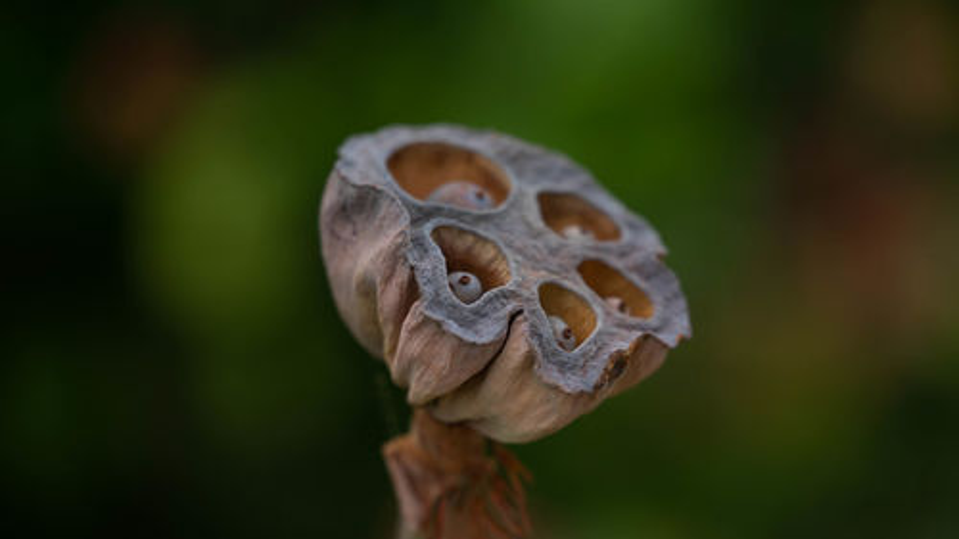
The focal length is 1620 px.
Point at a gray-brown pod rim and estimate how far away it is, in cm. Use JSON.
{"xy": [526, 252], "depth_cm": 19.8}
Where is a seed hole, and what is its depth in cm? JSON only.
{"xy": [449, 175], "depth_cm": 21.7}
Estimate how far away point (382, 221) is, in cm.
19.1
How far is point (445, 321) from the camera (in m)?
0.179
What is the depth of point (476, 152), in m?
0.214
